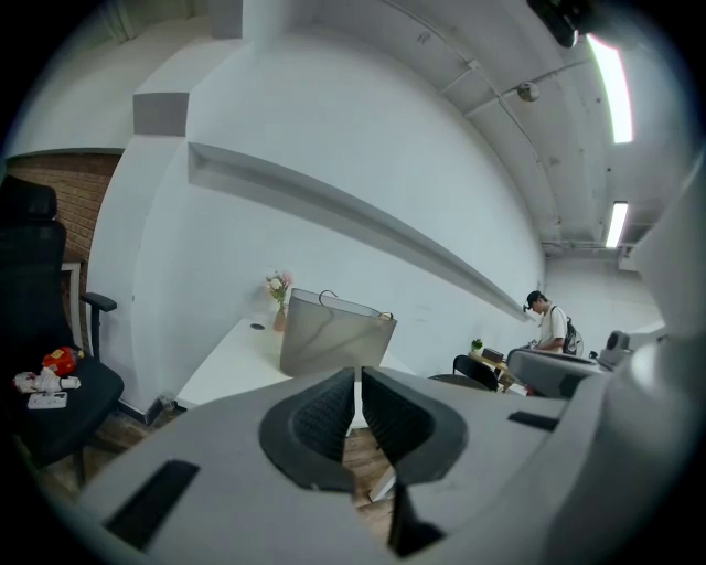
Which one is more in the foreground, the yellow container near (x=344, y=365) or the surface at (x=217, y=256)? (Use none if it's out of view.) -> none
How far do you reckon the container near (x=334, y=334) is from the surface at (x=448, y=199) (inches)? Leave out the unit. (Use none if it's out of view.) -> 45.4
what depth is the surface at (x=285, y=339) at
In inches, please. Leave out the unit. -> 17.5
